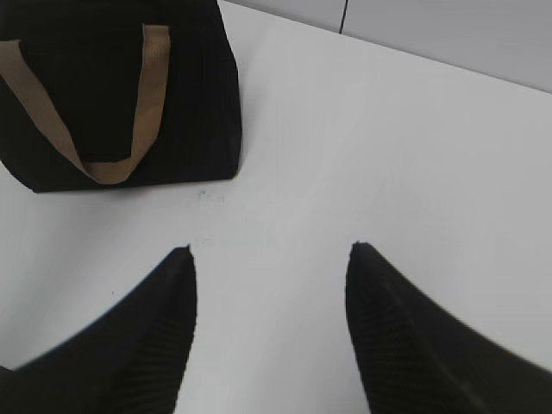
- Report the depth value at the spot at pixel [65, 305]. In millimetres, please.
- It's roughly 445 mm from the lens.
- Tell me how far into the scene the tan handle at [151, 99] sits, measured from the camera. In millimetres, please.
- Maybe 412 mm.
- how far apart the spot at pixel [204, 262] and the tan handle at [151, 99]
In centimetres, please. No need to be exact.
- roughly 18 cm
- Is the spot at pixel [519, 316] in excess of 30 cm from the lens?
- yes
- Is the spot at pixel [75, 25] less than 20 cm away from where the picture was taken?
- no
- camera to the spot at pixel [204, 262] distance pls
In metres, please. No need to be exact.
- Its depth is about 0.47 m.
